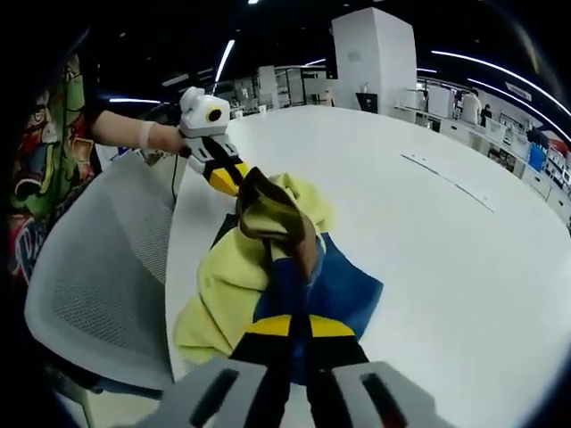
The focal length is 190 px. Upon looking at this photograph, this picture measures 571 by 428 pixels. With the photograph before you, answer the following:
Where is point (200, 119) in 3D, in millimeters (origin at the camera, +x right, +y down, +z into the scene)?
(-148, -168, 230)

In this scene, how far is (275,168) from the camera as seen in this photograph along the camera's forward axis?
0.417m

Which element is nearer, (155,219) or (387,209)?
(387,209)

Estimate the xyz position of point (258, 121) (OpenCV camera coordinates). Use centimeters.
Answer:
(-24.0, -68.3, 105.6)

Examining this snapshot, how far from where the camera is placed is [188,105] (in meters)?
0.215

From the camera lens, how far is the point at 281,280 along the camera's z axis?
14.0cm

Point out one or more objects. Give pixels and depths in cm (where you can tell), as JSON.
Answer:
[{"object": "garment", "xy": [223, 276], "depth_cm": 15.9}, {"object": "grey mesh chair", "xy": [98, 285]}]

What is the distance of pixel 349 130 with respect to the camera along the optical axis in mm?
660

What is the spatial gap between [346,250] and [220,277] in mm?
139

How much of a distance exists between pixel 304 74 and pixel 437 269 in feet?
21.935

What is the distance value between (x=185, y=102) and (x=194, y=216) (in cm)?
20.5

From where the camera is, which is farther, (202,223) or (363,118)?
(363,118)

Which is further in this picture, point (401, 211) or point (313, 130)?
point (313, 130)

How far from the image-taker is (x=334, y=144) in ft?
1.733

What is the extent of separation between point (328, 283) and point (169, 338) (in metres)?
0.184

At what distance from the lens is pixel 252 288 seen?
0.161m

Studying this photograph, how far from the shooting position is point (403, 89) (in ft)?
5.627

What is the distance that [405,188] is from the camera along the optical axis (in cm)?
30.1
